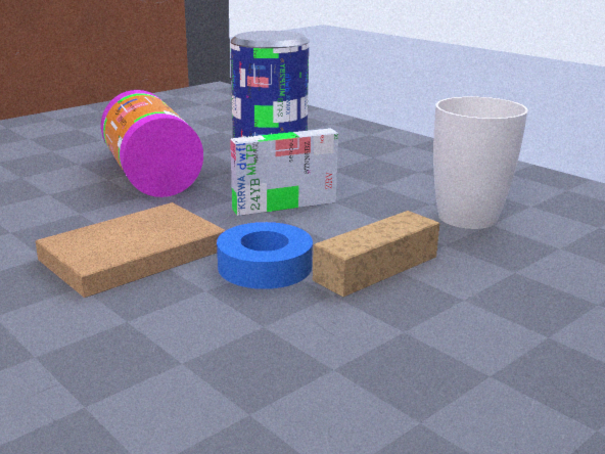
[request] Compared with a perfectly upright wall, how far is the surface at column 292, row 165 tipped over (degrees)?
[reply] 0 deg
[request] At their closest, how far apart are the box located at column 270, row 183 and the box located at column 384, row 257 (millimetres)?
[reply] 91 mm
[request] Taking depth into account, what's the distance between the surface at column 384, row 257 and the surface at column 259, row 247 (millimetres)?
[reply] 89 mm
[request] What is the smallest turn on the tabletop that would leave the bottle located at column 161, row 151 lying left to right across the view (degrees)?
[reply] 66 deg
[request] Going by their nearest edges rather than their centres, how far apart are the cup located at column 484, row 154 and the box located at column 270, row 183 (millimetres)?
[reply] 73 mm
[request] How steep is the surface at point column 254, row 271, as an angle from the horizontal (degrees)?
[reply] 90 deg
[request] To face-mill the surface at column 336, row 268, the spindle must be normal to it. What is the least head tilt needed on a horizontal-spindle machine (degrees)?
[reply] 0 deg
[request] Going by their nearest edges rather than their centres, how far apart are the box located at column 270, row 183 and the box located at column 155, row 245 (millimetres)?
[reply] 43 mm
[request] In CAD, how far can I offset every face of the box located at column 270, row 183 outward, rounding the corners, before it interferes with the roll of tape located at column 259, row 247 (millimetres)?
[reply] 59 mm
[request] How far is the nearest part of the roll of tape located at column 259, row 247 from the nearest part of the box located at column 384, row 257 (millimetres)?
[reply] 6 mm
